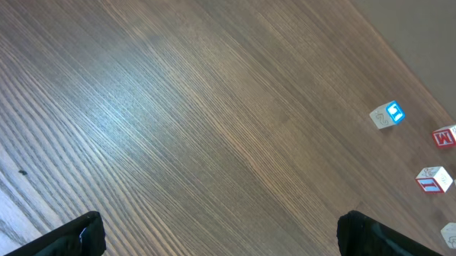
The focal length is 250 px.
In this image, the blue-faced cube at <388, 114> sits on the gripper's right.
